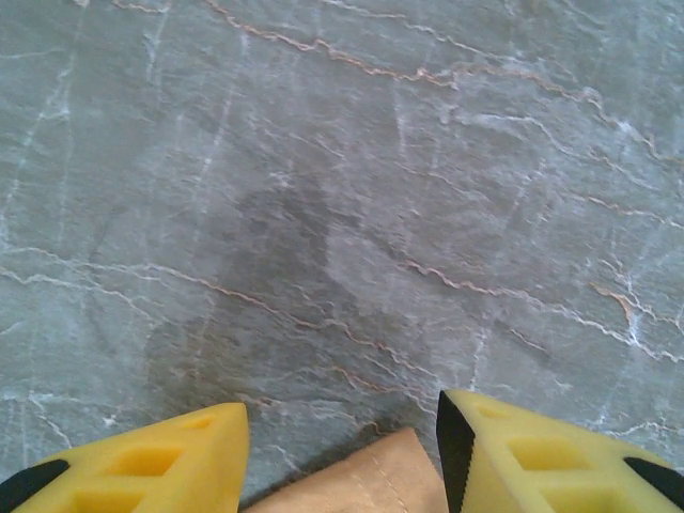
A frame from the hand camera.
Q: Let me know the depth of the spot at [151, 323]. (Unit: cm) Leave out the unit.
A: 10
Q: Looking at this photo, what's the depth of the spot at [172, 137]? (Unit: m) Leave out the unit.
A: 0.09
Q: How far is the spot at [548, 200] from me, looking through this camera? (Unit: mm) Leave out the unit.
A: 110
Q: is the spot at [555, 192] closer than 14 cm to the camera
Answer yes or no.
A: Yes
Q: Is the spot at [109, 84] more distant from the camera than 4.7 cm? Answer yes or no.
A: Yes
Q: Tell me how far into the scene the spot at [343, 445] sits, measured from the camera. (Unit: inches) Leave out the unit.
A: 4
